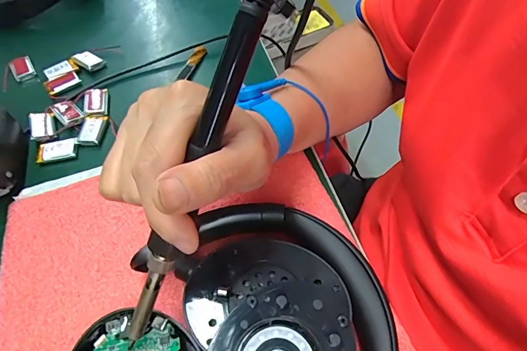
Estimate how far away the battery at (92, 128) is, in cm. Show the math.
Edges: (98, 115), (86, 146)
Actual size ≈ 2.9 cm
Size in pixels = sqrt((98 - 86)^2 + (146 - 115)^2) = 33 px
Focal length ≈ 380 px
Depth = focal length * actual size / size in pixels = 380 * 2.9 / 33 = 33.4 cm
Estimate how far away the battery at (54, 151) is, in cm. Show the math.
Edges: (37, 155), (76, 147)
Actual size ≈ 3.4 cm
Size in pixels = sqrt((76 - 37)^2 + (155 - 147)^2) = 40 px
Depth = focal length * actual size / size in pixels = 380 * 3.4 / 40 = 32.3 cm
